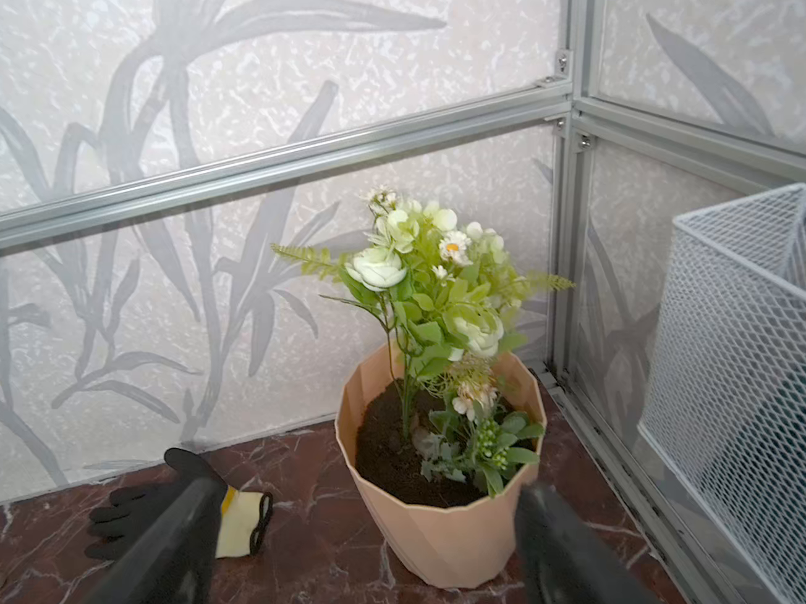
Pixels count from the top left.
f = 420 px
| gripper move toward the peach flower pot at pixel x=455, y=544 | right 7.6 cm, down 28.1 cm and forward 16.0 cm |
